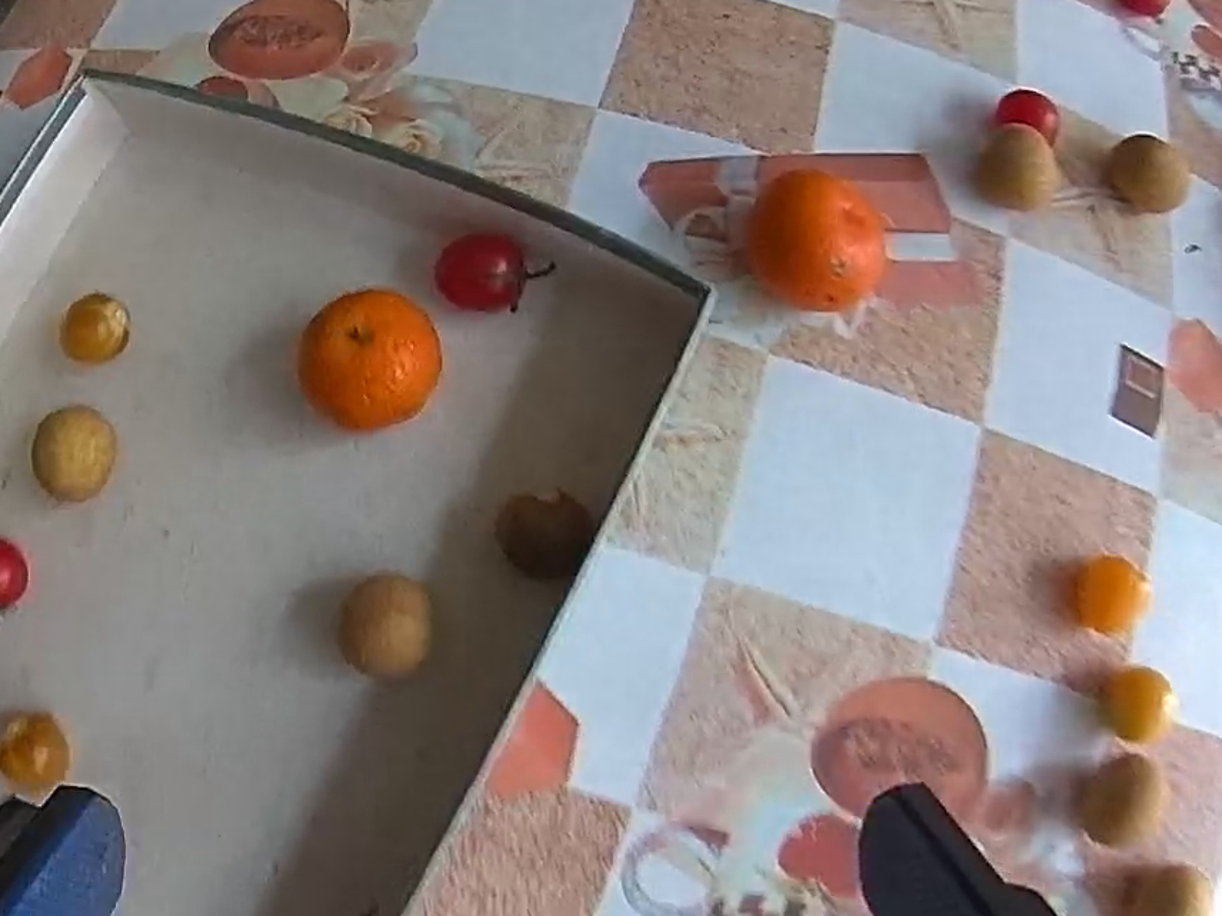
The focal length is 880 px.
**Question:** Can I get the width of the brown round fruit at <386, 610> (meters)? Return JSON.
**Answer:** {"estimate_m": 0.023}

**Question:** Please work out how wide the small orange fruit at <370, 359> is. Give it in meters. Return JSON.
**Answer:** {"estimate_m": 0.037}

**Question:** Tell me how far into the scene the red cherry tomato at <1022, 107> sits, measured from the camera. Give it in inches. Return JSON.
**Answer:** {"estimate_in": 8.4}

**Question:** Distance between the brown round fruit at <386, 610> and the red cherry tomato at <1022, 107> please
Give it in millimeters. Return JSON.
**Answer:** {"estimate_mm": 244}

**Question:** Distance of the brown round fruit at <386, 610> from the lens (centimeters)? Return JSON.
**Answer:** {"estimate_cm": 21.1}

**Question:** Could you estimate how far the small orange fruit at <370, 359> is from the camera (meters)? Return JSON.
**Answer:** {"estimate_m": 0.214}

